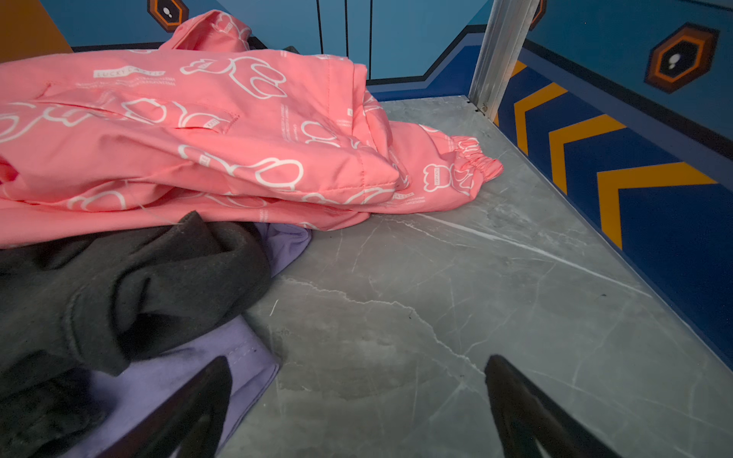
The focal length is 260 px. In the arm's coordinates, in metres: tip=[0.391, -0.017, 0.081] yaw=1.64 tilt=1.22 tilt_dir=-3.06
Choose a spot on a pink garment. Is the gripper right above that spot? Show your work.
Pink garment: at (212, 128)
Where the gripper would land: (357, 408)
Offset right in the picture ≈ -0.083 m
Offset up in the picture ≈ 0.113 m
Picture right, in the arm's axes = (cos(yaw), sin(yaw)) = (cos(1.64), sin(1.64)) = (-0.069, 0.998)
Picture up, in the arm's axes = (-sin(yaw), cos(yaw)) = (-0.998, -0.069)
Move = offset right × picture right + offset up × picture up = -0.083 × (-0.069, 0.998) + 0.113 × (-0.998, -0.069) = (-0.107, -0.091) m
Target = tip + move = (0.391, -0.017) + (-0.107, -0.091) = (0.284, -0.108) m
Length of the move = √((-0.107)² + (-0.091)²) = 0.140 m
Lined up (within 0.02 m)? 0.140 ≥ 0.02, so no
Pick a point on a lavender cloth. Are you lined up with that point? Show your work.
Lavender cloth: at (286, 239)
Where the gripper would land: (357, 408)
Offset right in the picture ≈ -0.055 m
Offset up in the picture ≈ 0.102 m
Picture right, in the arm's axes = (cos(yaw), sin(yaw)) = (cos(1.64), sin(1.64)) = (-0.069, 0.998)
Picture up, in the arm's axes = (-sin(yaw), cos(yaw)) = (-0.998, -0.069)
Move = offset right × picture right + offset up × picture up = -0.055 × (-0.069, 0.998) + 0.102 × (-0.998, -0.069) = (-0.098, -0.062) m
Target = tip + move = (0.391, -0.017) + (-0.098, -0.062) = (0.293, -0.079) m
Length of the move = √((-0.098)² + (-0.062)²) = 0.116 m
Lined up (within 0.02 m)? 0.116 ≥ 0.02, so no
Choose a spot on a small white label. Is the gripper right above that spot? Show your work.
Small white label: at (118, 72)
Where the gripper would land: (357, 408)
Offset right in the picture ≈ -0.152 m
Offset up in the picture ≈ 0.151 m
Picture right, in the arm's axes = (cos(yaw), sin(yaw)) = (cos(1.64), sin(1.64)) = (-0.069, 0.998)
Picture up, in the arm's axes = (-sin(yaw), cos(yaw)) = (-0.998, -0.069)
Move = offset right × picture right + offset up × picture up = -0.152 × (-0.069, 0.998) + 0.151 × (-0.998, -0.069) = (-0.140, -0.162) m
Target = tip + move = (0.391, -0.017) + (-0.140, -0.162) = (0.251, -0.179) m
Length of the move = √((-0.140)² + (-0.162)²) = 0.214 m
Lined up (within 0.02 m)? 0.214 ≥ 0.02, so no
